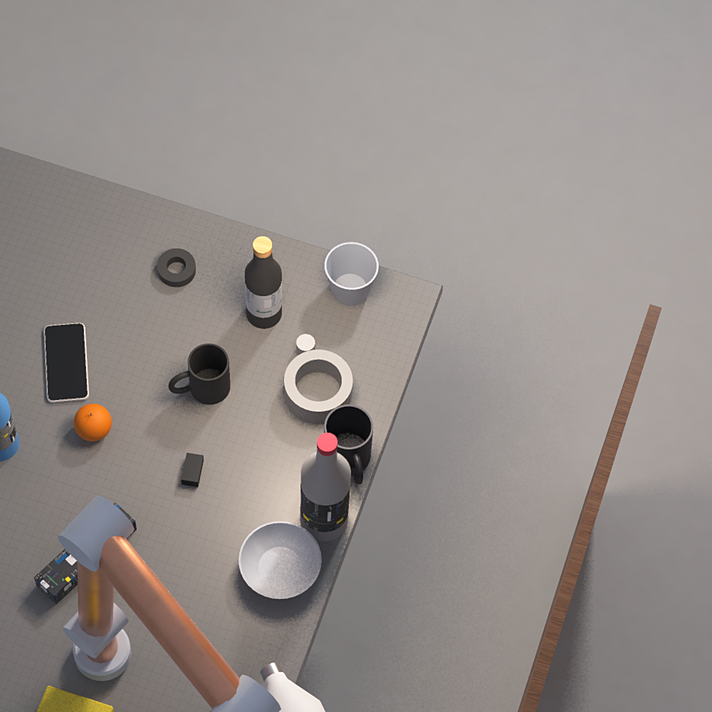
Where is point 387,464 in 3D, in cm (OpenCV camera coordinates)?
(6.2, 21.3, 410.0)

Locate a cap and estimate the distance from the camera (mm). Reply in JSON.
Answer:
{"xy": [305, 344], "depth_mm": 3426}

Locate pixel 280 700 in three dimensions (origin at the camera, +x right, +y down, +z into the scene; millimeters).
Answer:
(-103, 467, 2827)

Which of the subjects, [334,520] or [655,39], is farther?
[655,39]

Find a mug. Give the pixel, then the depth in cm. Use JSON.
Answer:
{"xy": [206, 374], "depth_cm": 342.5}

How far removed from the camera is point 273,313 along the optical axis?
135.08 inches

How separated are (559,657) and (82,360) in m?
1.125

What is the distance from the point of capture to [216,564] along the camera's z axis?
3.283m

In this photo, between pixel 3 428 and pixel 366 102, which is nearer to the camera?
pixel 3 428

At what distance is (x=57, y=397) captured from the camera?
3.394 metres

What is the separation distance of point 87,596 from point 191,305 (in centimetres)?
75.6

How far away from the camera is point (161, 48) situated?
177.97 inches

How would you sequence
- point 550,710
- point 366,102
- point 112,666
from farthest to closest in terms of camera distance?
point 366,102 → point 550,710 → point 112,666

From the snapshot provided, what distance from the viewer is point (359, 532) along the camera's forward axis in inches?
158.84

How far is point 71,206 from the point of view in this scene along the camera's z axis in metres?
3.564

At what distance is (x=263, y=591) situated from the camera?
3.244 metres

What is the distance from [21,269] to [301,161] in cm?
103.6

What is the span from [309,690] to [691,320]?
110.3cm

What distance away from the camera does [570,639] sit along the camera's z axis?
3952 mm
